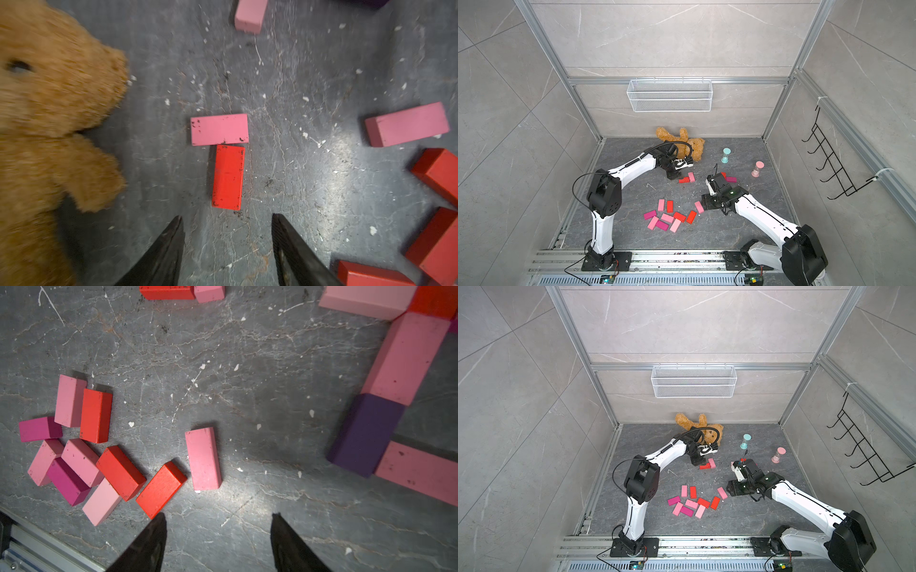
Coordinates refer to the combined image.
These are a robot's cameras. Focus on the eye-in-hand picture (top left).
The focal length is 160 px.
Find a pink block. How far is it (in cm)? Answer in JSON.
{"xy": [218, 129], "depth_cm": 16.5}
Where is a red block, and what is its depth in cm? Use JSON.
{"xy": [228, 177], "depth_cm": 16.2}
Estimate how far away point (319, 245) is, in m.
0.16
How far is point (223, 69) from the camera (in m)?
0.18
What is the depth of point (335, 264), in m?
0.16
